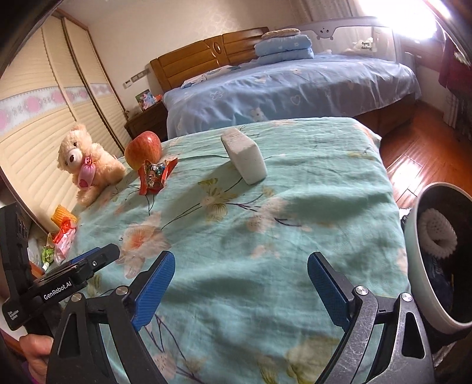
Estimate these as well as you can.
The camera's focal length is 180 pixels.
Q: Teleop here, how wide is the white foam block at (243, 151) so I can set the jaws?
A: 3.4 centimeters
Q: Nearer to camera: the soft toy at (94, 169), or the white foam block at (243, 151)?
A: the white foam block
